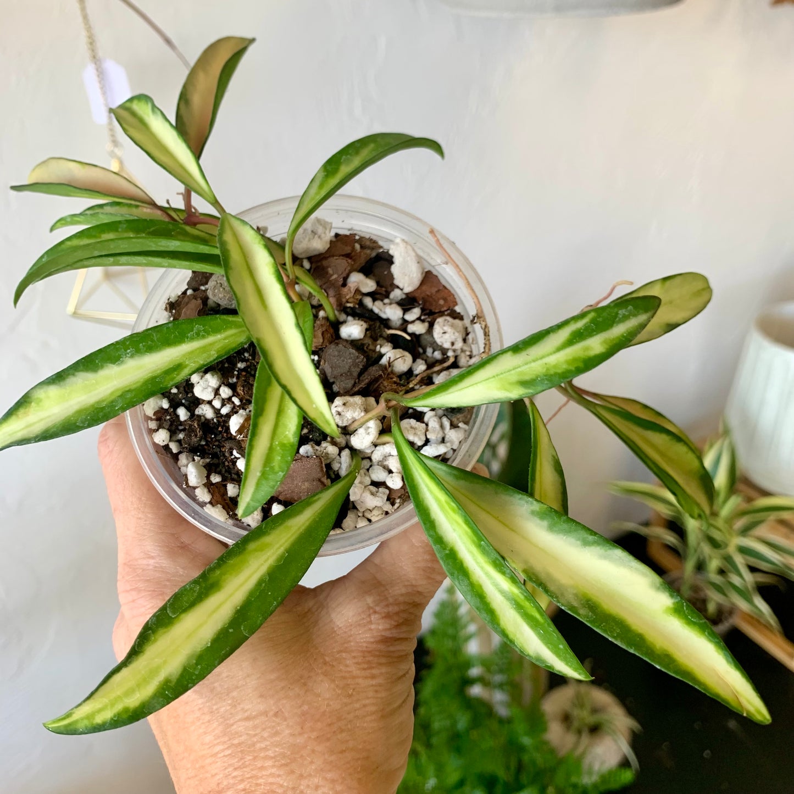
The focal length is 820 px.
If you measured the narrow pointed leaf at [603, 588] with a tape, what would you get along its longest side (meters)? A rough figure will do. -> 0.11
